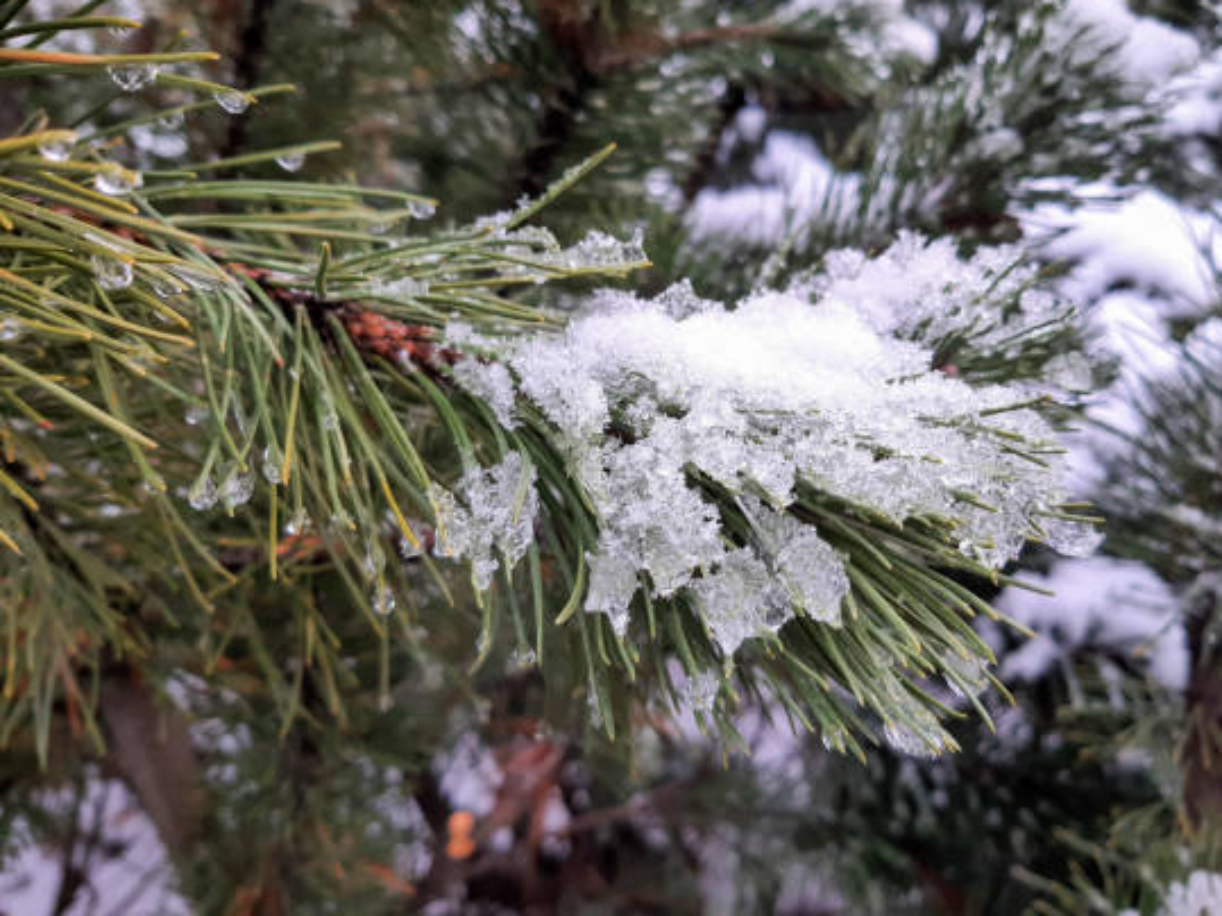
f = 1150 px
Give the depth of the clump of snow at column 792, row 431 relative to the camera.
a: 63 mm b: 111 mm c: 197 mm d: 348 mm
c

quick q: pixel column 769, row 445 under 310 mm from the cam?
a: No b: Yes
b

how far between the clump of snow at column 792, row 431 and pixel column 889, row 549
a: 32 mm b: 16 mm
a

Check whether the distance from the camera to pixel column 833, row 425 is below 400 mm.
a: Yes b: No
a

Estimate how far pixel column 969, row 445 lies from pixel column 833, row 425 in the physical scene. Give it in millimetres.
25 mm

In this picture, how far from the camera is pixel column 969, row 445?
a: 403 mm b: 199 mm
b

